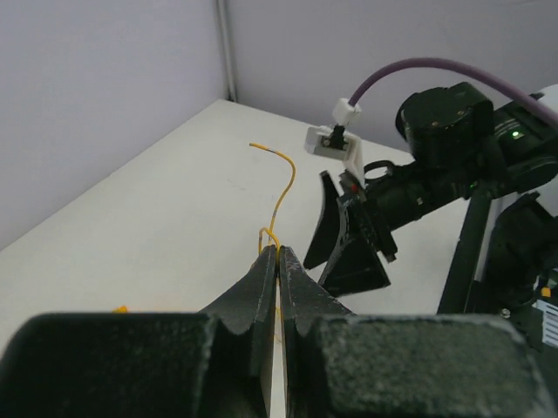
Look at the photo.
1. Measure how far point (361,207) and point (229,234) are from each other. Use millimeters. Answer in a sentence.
The 3D distance between point (361,207) and point (229,234) comes to 356mm.
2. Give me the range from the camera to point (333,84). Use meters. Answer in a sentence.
Relative to the camera, point (333,84) sits at a depth of 0.841m.
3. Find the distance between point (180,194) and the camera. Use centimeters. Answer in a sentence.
Looking through the camera, point (180,194) is about 69.9cm away.
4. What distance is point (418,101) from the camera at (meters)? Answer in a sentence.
Measured from the camera, point (418,101) is 0.309m away.
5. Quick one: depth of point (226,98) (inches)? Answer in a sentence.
Point (226,98) appears at a camera distance of 39.9in.
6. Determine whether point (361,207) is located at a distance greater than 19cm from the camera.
Yes
